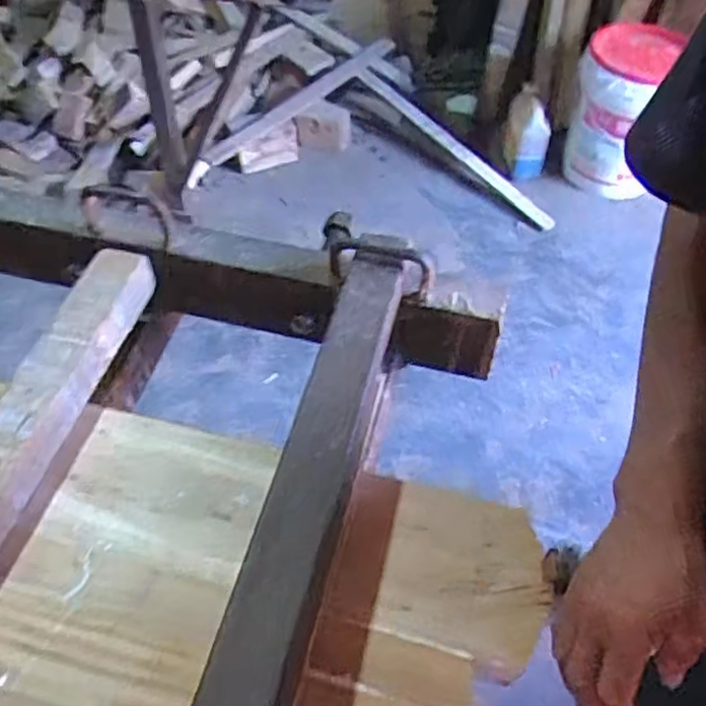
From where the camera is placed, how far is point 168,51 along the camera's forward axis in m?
2.01

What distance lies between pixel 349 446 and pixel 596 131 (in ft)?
4.96

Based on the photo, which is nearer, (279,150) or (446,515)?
(446,515)

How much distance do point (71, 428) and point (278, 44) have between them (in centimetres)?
172.6

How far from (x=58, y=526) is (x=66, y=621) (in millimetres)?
93

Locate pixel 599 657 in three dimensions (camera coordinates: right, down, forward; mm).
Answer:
(166, 205, 484)

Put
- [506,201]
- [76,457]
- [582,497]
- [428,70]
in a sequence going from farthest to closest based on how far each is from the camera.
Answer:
[428,70] > [506,201] > [582,497] > [76,457]

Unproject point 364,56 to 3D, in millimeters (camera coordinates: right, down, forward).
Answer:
(36, -904, 2191)

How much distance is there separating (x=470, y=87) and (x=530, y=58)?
0.890 feet

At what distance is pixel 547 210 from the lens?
201.7cm

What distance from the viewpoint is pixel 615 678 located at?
1.568ft

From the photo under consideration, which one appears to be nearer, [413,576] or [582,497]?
[413,576]

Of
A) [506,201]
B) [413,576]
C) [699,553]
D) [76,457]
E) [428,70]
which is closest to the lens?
[699,553]

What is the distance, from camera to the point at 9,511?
0.69 m

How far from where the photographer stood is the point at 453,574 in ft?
2.20

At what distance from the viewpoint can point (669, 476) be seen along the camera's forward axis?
0.47m

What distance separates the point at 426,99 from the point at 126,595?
2.00 m

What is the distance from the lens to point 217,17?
85.09 inches

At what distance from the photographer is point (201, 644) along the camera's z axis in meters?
0.63

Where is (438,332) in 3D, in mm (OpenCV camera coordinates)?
(101, -25, 849)

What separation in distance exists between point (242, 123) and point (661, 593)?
186.8 cm

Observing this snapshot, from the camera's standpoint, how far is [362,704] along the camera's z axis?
60.2 centimetres

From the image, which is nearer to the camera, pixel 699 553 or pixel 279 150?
pixel 699 553
